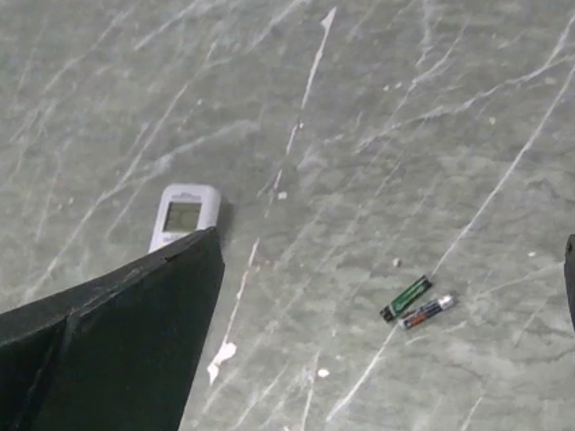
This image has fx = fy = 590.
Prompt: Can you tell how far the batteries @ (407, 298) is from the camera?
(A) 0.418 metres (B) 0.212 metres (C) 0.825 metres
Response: (A) 0.418 metres

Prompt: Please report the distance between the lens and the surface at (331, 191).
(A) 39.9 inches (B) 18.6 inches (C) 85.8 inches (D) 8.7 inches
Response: (B) 18.6 inches

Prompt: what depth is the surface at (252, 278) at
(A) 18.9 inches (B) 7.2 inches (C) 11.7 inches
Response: (A) 18.9 inches

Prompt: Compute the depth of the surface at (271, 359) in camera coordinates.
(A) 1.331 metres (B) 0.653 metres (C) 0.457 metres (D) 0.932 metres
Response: (C) 0.457 metres

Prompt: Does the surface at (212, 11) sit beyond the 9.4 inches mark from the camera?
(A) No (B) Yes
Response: (B) Yes

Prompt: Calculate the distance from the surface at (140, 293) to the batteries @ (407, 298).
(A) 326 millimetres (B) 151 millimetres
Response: (A) 326 millimetres

